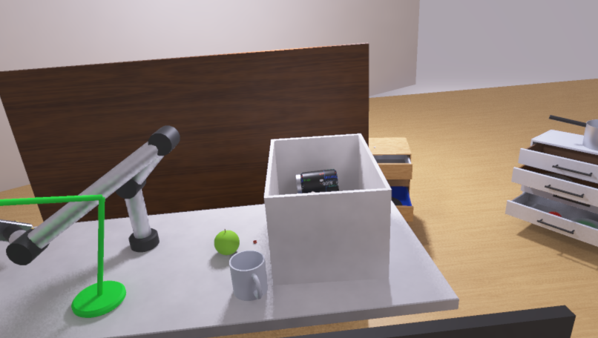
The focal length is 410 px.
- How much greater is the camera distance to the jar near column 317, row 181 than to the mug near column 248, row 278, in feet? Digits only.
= 0.9
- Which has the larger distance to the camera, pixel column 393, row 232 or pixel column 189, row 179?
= pixel column 189, row 179
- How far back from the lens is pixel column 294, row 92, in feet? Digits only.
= 4.7
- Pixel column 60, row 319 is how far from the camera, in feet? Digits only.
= 2.8
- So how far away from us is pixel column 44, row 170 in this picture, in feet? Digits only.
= 4.7
